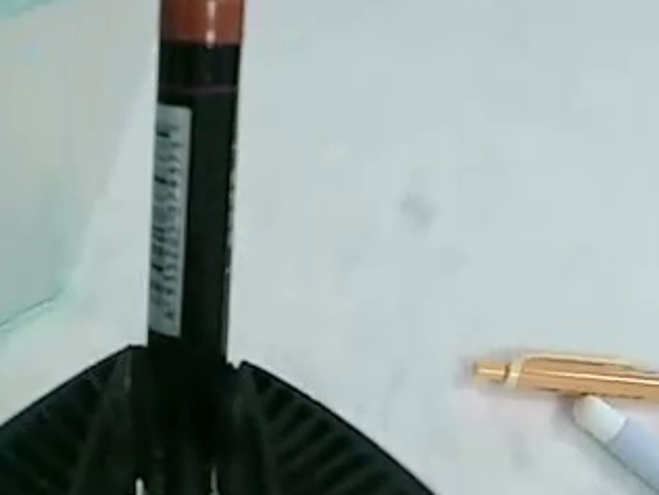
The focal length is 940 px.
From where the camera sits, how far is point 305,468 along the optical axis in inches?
4.11

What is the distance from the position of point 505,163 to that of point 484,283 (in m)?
0.053

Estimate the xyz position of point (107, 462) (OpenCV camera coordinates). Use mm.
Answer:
(-26, 25, 108)

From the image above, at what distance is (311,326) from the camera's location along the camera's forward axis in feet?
1.062

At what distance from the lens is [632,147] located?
0.387 m

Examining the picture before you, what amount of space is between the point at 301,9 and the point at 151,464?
0.960 feet

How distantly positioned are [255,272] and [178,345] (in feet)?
0.702

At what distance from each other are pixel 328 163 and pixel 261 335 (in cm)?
7.4

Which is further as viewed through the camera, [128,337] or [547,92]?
[547,92]

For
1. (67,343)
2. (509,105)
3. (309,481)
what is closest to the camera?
(309,481)

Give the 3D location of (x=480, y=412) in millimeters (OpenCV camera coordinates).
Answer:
(50, 55, 325)

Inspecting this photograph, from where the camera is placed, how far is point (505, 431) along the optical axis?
323mm

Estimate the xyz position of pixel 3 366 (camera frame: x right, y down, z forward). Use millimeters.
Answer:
(-105, 38, 294)

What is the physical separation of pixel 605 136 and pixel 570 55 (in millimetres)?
40

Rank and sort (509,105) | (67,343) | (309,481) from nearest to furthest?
(309,481) → (67,343) → (509,105)

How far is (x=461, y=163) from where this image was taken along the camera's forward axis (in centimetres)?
36.6

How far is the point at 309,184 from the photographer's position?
34.8 centimetres

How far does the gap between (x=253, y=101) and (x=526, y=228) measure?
11.3cm

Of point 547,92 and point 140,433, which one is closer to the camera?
point 140,433

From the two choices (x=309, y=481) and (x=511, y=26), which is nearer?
(x=309, y=481)

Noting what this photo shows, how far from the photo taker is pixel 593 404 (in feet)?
1.072

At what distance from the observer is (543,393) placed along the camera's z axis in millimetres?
332

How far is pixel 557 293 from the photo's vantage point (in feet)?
1.152
